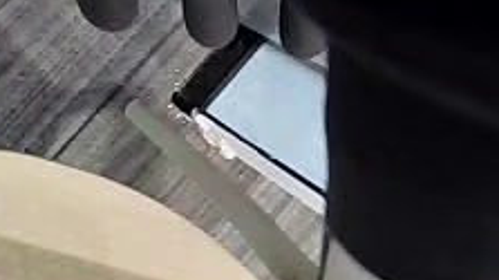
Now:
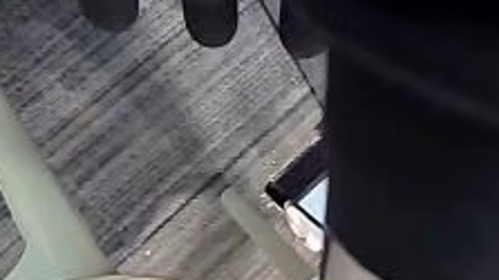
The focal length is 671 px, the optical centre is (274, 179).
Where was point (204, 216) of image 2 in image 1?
[111, 132]
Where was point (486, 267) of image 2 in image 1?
on the gripper
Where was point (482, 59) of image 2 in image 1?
on the gripper
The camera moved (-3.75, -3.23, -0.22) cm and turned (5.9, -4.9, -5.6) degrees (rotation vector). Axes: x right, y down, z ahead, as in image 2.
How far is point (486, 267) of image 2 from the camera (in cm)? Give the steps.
Match in image 1: it moves with the camera, so can't triangulate
Depth ≈ 5.9 cm
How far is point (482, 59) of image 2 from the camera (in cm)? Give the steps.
Match in image 1: it moves with the camera, so can't triangulate
Depth ≈ 4.6 cm
